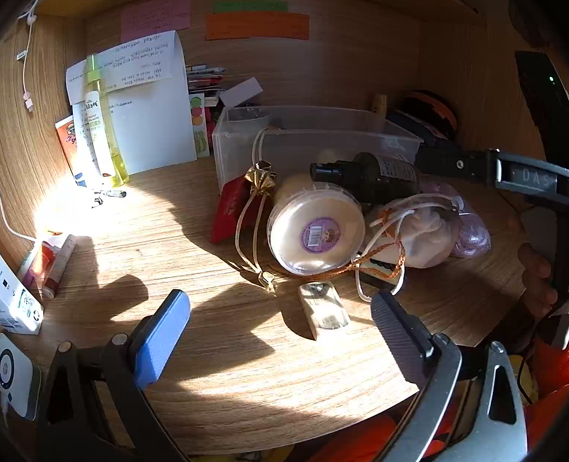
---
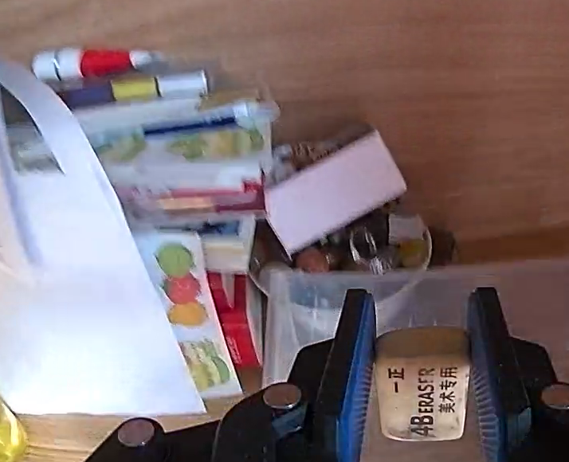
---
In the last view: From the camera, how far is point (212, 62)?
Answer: ~27.6 centimeters.
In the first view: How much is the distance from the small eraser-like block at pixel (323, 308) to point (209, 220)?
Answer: ~14.4 centimeters.
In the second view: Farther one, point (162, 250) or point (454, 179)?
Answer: Point (454, 179).
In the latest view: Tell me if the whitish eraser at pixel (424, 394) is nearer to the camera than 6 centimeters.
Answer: No.
